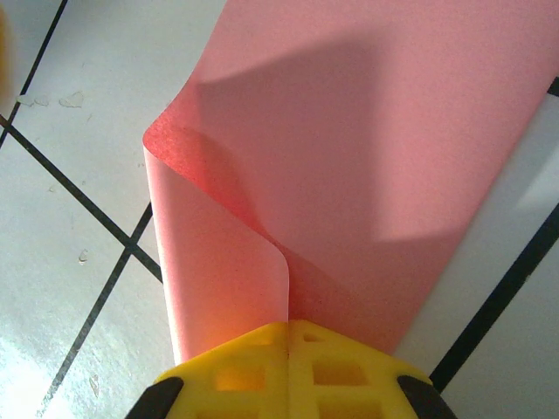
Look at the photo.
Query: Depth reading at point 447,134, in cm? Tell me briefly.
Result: It's roughly 8.4 cm from the lens.
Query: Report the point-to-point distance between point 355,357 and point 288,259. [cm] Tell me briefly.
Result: Roughly 3.4 cm in a straight line.
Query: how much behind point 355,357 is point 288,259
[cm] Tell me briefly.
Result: About 2.7 cm further away.
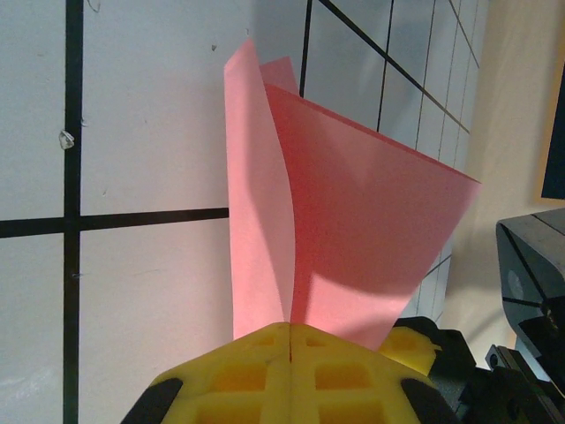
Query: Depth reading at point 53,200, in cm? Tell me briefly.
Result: It's roughly 8.4 cm from the lens.
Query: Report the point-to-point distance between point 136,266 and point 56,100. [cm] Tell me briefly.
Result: Roughly 5.0 cm in a straight line.
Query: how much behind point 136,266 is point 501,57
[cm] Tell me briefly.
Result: About 47.3 cm further away.
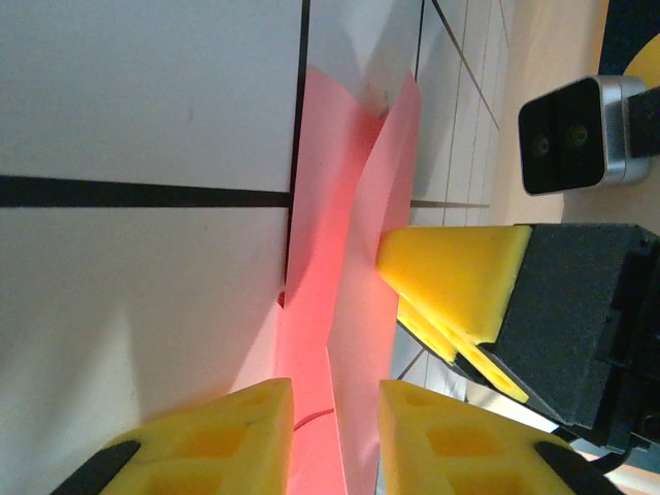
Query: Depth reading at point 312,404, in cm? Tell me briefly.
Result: It's roughly 13.2 cm from the lens.
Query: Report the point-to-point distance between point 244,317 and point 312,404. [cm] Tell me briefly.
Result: Roughly 5.1 cm in a straight line.
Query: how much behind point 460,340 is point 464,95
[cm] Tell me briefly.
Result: About 17.9 cm further away.
